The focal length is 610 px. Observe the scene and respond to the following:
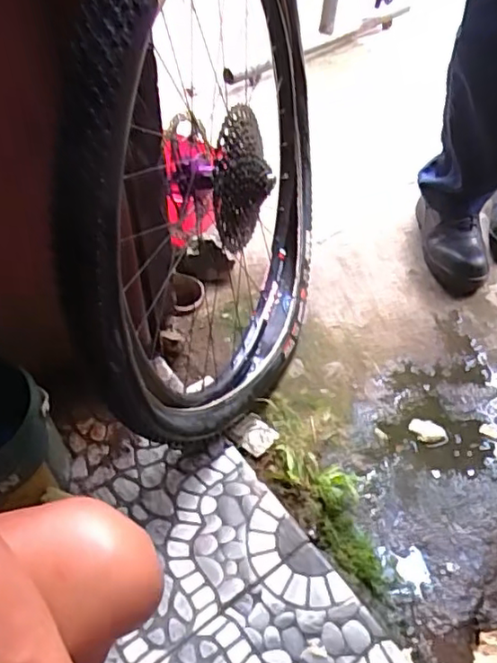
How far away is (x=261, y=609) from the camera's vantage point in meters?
0.74

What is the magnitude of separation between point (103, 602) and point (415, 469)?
0.58m

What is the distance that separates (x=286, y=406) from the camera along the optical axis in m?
0.96

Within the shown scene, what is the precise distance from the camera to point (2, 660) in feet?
1.14

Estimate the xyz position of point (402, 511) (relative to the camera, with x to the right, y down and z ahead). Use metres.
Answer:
(0.215, 0.252, 0.855)

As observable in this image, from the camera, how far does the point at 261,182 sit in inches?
31.40

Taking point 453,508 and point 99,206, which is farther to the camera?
point 453,508

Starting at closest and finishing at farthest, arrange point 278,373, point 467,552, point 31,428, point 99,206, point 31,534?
1. point 31,534
2. point 99,206
3. point 31,428
4. point 467,552
5. point 278,373

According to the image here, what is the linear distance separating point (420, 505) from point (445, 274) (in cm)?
45.7

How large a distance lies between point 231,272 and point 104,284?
0.59 metres

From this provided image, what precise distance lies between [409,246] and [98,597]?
3.107 ft

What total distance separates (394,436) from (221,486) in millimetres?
282

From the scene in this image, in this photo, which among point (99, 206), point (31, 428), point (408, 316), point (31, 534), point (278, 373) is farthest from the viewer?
point (408, 316)

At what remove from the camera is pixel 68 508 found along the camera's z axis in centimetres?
46.5

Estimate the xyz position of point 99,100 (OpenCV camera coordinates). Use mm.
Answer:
(-122, -189, 495)

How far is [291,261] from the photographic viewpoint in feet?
3.66

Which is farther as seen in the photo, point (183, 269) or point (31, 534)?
point (183, 269)

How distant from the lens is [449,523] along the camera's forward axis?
0.84 m

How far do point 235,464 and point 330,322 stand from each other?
0.34 meters

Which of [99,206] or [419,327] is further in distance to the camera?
[419,327]

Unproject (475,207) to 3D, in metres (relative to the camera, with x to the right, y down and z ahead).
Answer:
(0.416, -0.227, 1.112)

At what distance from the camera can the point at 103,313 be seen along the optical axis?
55.5 centimetres

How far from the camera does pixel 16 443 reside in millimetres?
657
